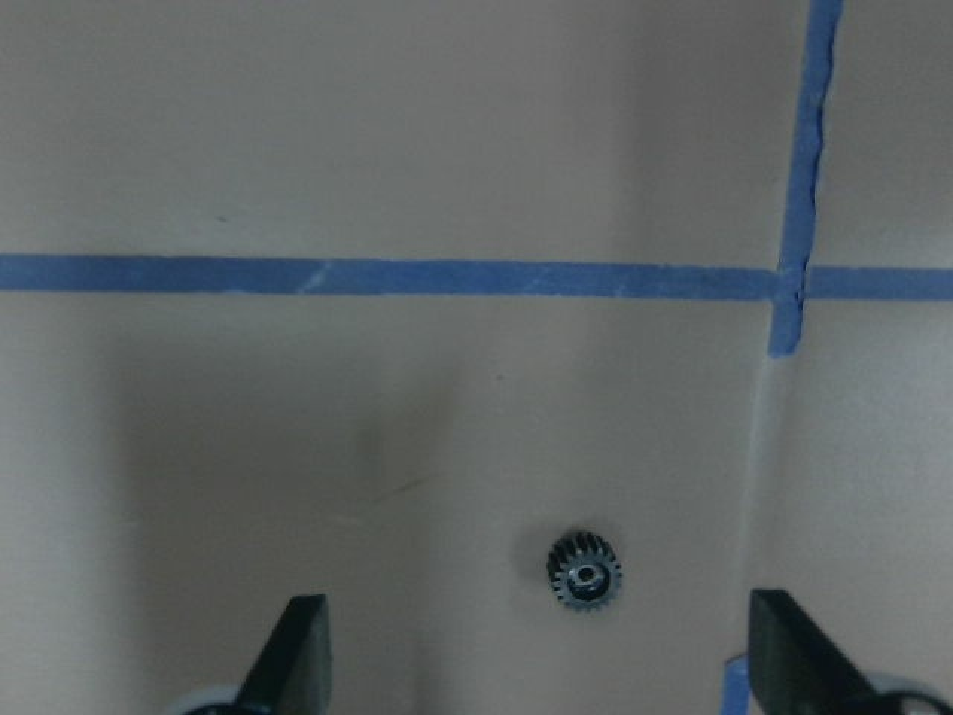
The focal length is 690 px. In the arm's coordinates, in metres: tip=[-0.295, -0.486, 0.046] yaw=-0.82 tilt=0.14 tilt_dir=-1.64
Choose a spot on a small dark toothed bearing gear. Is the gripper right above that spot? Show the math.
Small dark toothed bearing gear: pixel (584, 566)
Spot straight below the gripper: (506, 516)
Gap right in the picture ≈ 0.024 m
Gap up in the picture ≈ -0.015 m
Picture right, in the arm's axes = (cos(yaw), sin(yaw)) = (cos(-0.82), sin(-0.82)) = (0.682, -0.731)
Picture up, in the arm's axes = (-sin(yaw), cos(yaw)) = (0.731, 0.682)
Move = gap right × picture right + gap up × picture up = 0.024 × (0.682, -0.731) + (-0.015) × (0.731, 0.682) = (0.005, -0.028) m
Target = tip + move = (-0.295, -0.486) + (0.005, -0.028) = (-0.290, -0.514) m
Distance to move = √(0.005² + (-0.028)²) = 0.028 m
Lined up (within 0.02 m)? 0.028 ≥ 0.02, so no
